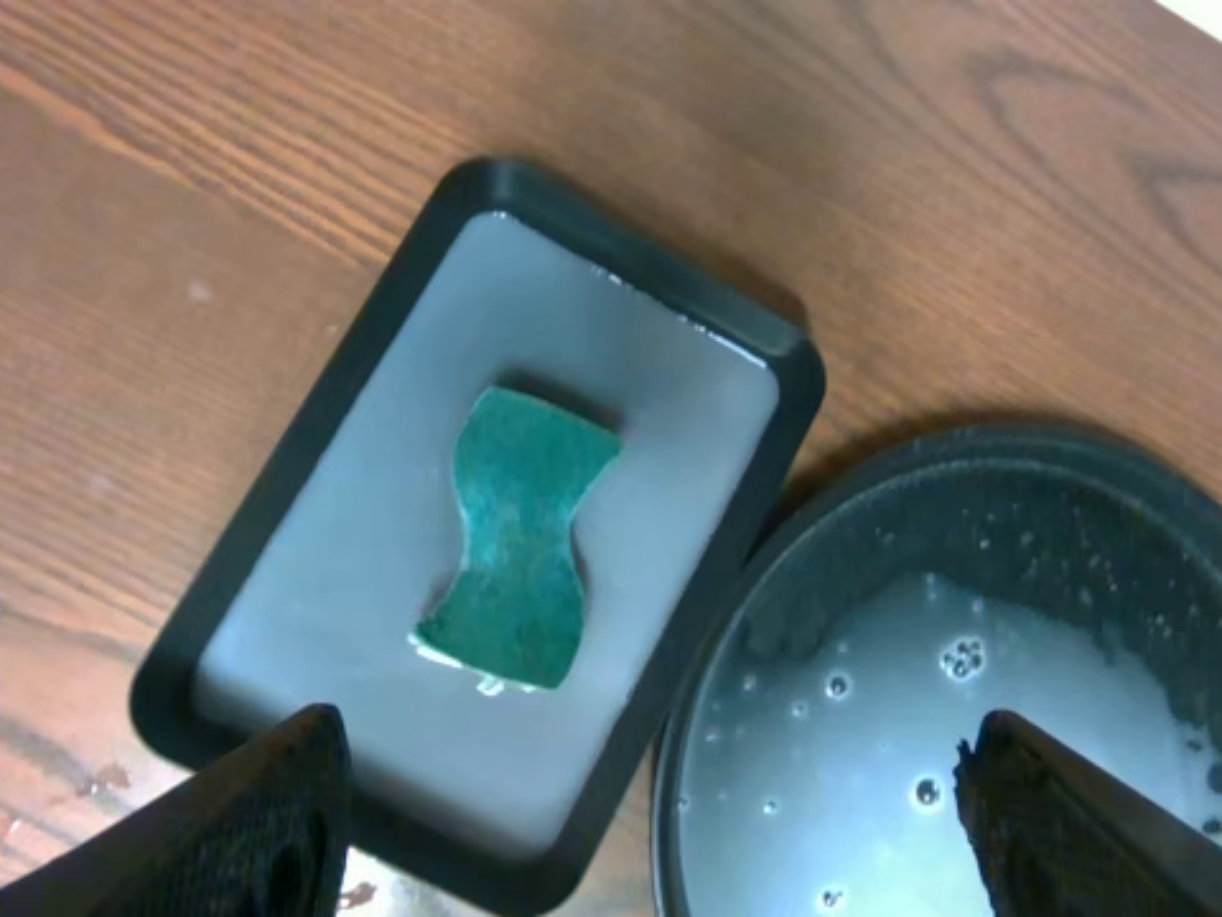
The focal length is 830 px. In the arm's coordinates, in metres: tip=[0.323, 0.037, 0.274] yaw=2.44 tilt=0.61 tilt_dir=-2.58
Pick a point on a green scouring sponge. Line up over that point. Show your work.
Green scouring sponge: pixel (505, 625)
Where the gripper would land: (527, 612)
Error right in the picture ≈ -0.009 m
Error up in the picture ≈ -0.005 m
Picture right, in the arm's axes = (cos(yaw), sin(yaw)) = (cos(2.44), sin(2.44)) = (-0.764, 0.645)
Picture up, in the arm's axes = (-sin(yaw), cos(yaw)) = (-0.645, -0.764)
Move = error right × picture right + error up × picture up = -0.009 × (-0.764, 0.645) + (-0.005) × (-0.645, -0.764) = (0.010, -0.002) m
New position = tip + move = (0.323, 0.037) + (0.010, -0.002) = (0.333, 0.035) m
Length of the move = √(0.010² + (-0.002)²) = 0.010 m
Lined up before the move (within 0.02 m)? 0.010 < 0.02, so yes
